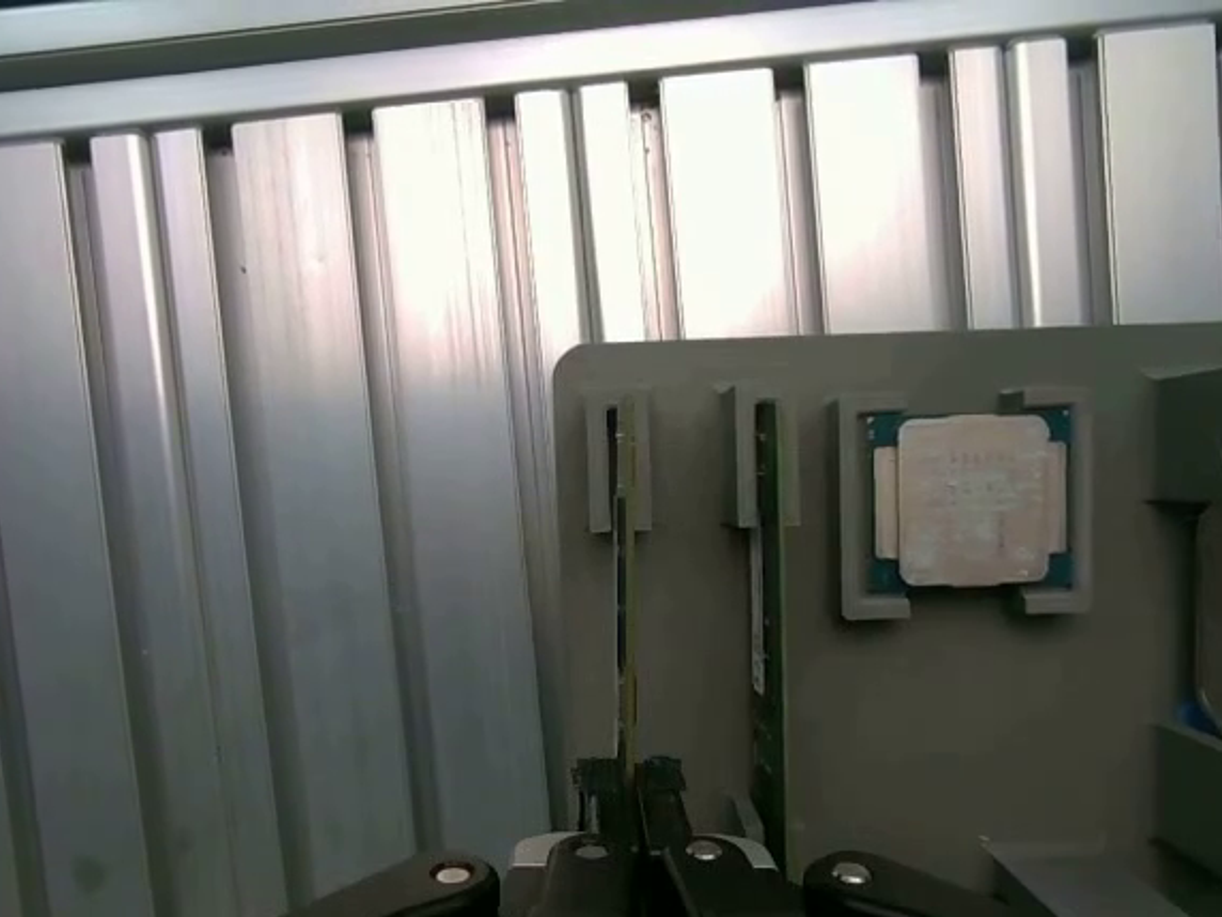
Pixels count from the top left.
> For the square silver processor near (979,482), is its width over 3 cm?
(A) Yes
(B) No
A
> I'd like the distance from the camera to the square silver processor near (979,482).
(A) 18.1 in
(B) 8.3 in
B
